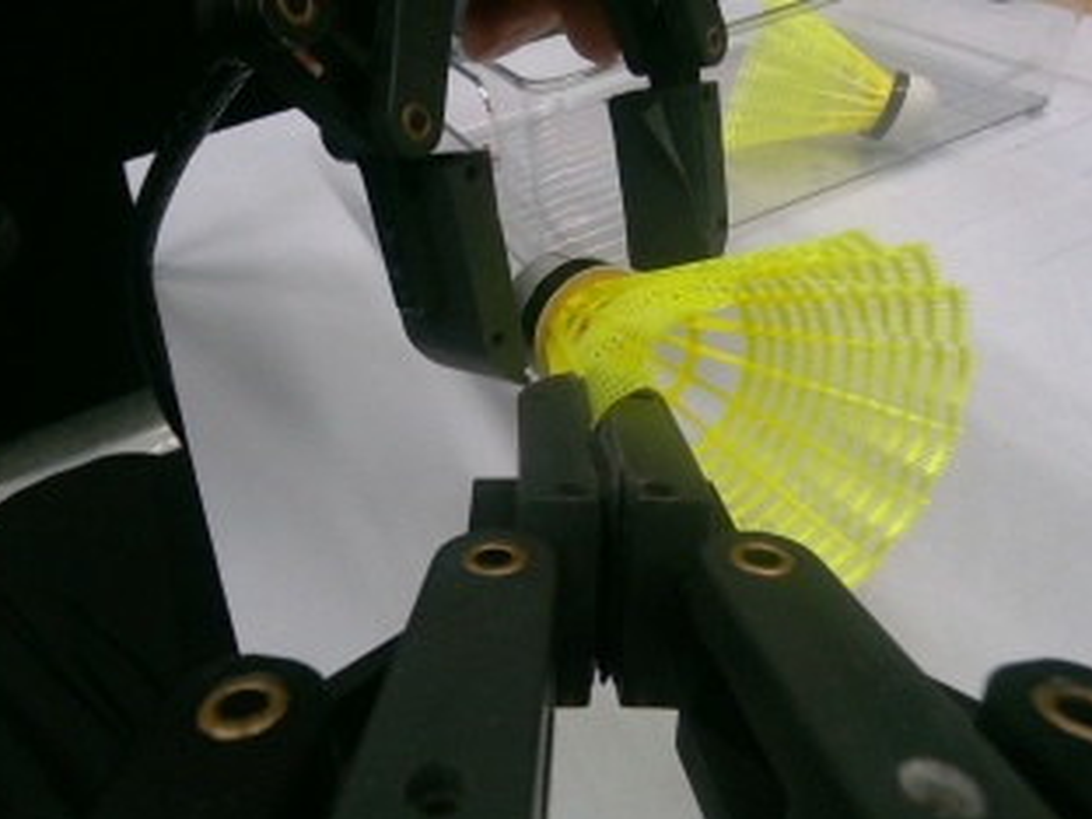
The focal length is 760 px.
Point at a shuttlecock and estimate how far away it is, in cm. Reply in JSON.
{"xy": [810, 92], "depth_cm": 30.2}
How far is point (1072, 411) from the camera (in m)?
0.208
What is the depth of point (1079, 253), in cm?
25.7
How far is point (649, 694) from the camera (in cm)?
8.1
